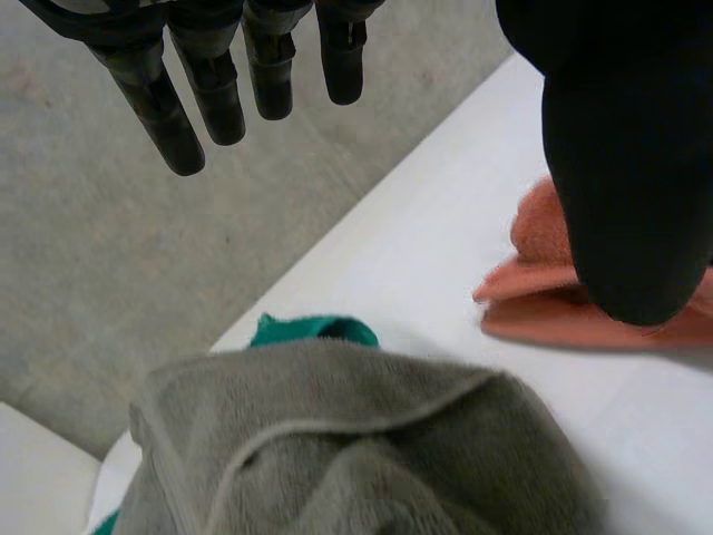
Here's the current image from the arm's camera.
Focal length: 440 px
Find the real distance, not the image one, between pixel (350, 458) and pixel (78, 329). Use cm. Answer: 56.9 cm
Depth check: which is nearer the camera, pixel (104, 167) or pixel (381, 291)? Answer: Pixel (381, 291)
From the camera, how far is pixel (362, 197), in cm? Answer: 72.5 cm
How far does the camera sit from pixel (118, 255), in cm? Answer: 60.4 cm
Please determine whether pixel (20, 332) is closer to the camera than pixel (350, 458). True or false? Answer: False
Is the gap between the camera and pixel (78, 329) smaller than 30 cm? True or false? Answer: False
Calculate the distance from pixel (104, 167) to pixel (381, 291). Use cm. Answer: 41.7 cm
